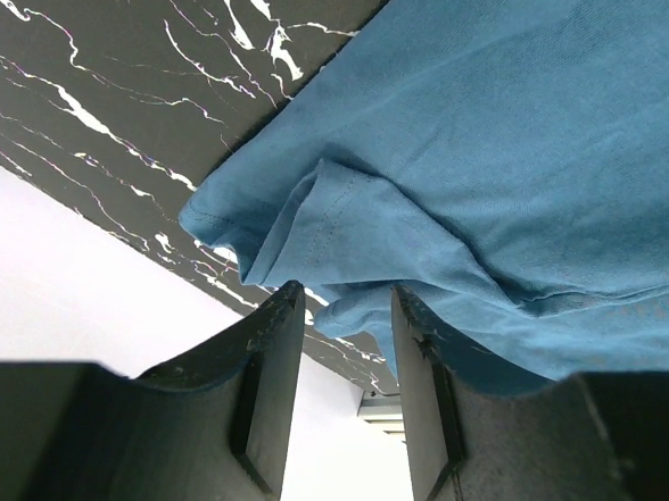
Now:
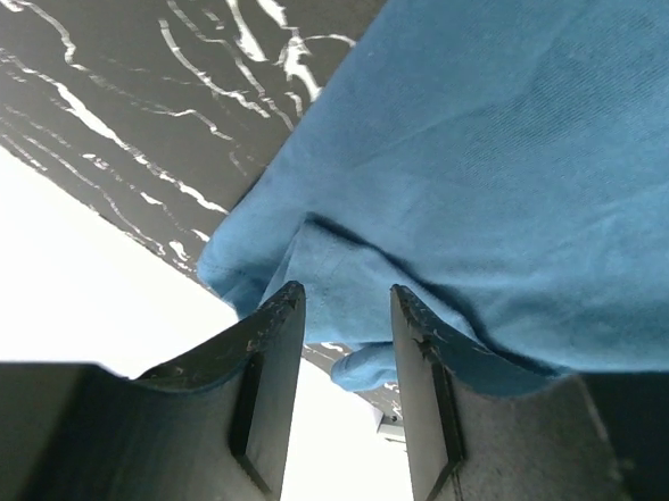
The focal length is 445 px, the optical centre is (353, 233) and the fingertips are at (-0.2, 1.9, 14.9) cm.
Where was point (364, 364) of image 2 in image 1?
[353, 307]
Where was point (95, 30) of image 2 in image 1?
[101, 33]
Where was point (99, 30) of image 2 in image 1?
[105, 33]
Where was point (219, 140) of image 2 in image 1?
[210, 123]
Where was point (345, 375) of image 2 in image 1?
[331, 321]
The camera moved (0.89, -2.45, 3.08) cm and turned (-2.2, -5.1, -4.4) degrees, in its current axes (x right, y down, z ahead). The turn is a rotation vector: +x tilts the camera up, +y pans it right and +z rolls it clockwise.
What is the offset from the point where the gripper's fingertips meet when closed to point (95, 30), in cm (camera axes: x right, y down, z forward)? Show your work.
In image 1: (101, 33)
Lens distortion: small
Without the rotation = (101, 33) rotated by (2.2, 5.1, 4.4) degrees = (163, 4)
Disparity in x = 163 - 95 = 68 px
Pixels from centre = 163 - 353 = -190 px
Depth = (focal length · move right - pixels from centre · move ahead) / disparity = (445 · 0.89 - (-190) · 3.08) / 68 = (396.05 - (-585.2)) / 68 = 981.25 / 68 = 14.4 cm
Right of the camera ≈ -8.5 cm
Down from the camera ≈ -6.7 cm
Offset = (right, down, depth) - fingertips = (-8.5, -6.7, 14.4) - (-0.2, 1.9, 14.9) = (-8.3, -8.6, -0.5) cm
Between the fingers? no
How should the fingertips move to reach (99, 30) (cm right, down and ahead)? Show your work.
In image 1: (105, 33)
Lens distortion: small
Without the rotation = (105, 33) rotated by (2.2, 5.1, 4.4) degrees = (167, 5)
Disparity in x = 167 - 99 = 68 px
Pixels from centre = 167 - 353 = -186 px
Depth = (focal length · move right - pixels from centre · move ahead) / disparity = (445 · 0.89 - (-186) · 3.08) / 68 = (396.05 - (-572.88)) / 68 = 968.93 / 68 = 14.2 cm
Right of the camera ≈ -8.2 cm
Down from the camera ≈ -6.6 cm
Offset = (right, down, depth) - fingertips = (-8.2, -6.6, 14.2) - (-0.2, 1.9, 14.9) = (-8.0, -8.5, -0.7) cm
Between the fingers? no
